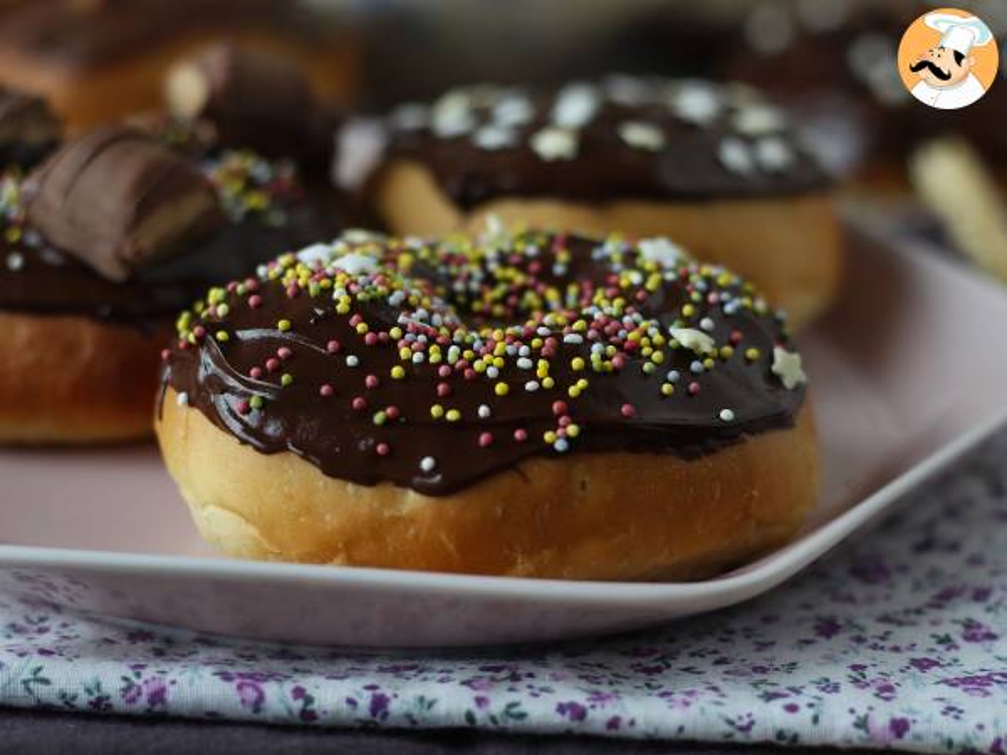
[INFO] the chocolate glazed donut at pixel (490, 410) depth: 260 millimeters
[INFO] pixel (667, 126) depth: 357 millimeters
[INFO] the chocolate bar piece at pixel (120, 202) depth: 303 millimeters
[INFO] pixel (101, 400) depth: 314 millimeters
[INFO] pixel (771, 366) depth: 284 millimeters
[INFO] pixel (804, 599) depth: 279 millimeters
